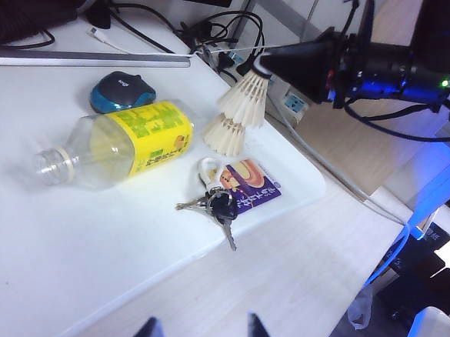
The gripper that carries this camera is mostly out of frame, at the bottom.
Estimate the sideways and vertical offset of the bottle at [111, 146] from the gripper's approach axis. 10.6 centimeters to the left and 4.0 centimeters down.
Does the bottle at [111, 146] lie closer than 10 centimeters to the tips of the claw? No.
